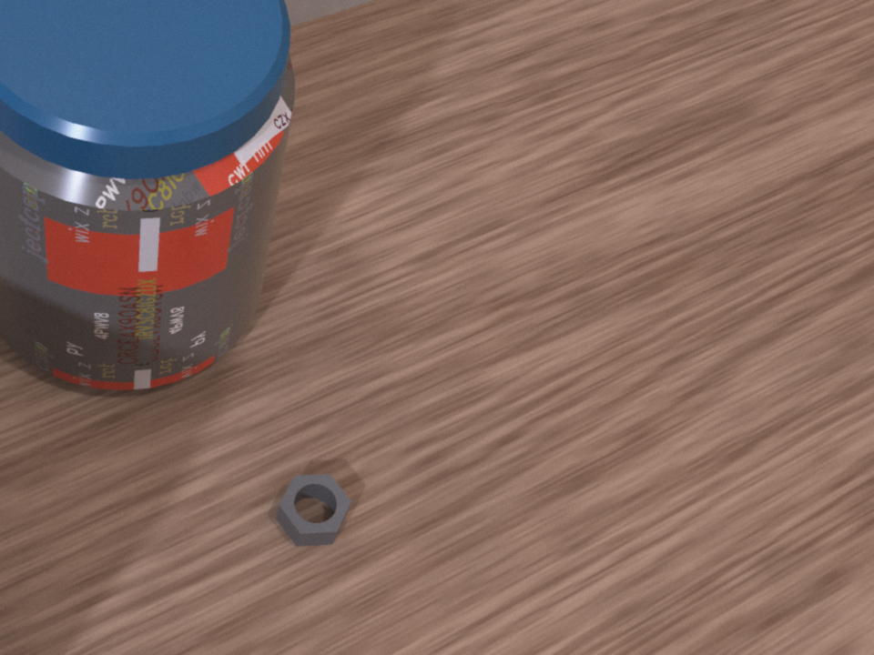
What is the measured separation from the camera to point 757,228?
1.478ft

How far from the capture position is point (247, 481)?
371 mm

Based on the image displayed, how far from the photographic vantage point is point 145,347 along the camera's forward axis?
355 mm

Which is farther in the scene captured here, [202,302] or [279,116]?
[202,302]

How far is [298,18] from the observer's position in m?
0.989

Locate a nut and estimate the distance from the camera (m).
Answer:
(322, 492), 0.369 m

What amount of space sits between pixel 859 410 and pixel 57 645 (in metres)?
0.235

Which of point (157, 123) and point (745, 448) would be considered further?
point (745, 448)

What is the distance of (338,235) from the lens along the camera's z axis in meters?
0.418

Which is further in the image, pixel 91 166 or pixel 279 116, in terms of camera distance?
pixel 279 116

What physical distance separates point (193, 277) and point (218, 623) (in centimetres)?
8.5

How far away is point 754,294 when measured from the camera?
43.7 cm

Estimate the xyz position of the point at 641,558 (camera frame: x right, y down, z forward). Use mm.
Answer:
(55, 62, 382)

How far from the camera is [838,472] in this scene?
409 mm

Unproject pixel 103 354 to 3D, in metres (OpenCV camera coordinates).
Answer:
(-0.083, 0.007, 0.355)

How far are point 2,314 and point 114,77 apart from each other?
0.296 feet

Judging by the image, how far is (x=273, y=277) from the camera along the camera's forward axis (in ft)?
1.331

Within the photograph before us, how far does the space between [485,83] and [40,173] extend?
7.56 inches
